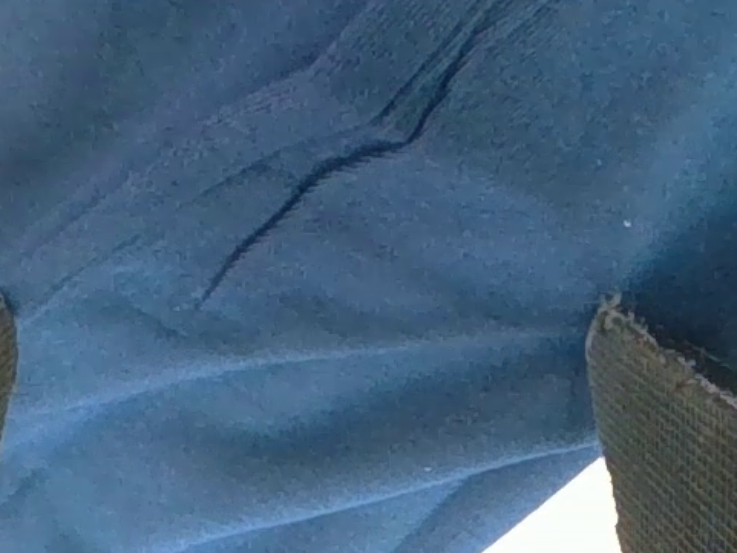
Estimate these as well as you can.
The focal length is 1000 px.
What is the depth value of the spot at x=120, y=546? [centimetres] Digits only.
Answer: 20.2
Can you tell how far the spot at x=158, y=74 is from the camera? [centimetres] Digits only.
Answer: 13.6
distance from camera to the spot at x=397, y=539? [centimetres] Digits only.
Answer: 19.2
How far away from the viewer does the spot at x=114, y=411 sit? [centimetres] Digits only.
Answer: 18.5
